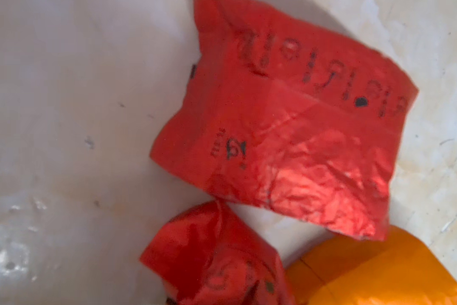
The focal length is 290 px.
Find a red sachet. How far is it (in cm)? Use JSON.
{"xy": [281, 134], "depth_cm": 8.4}
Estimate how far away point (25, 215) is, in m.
0.089
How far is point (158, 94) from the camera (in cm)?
9.7
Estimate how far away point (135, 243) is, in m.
0.101
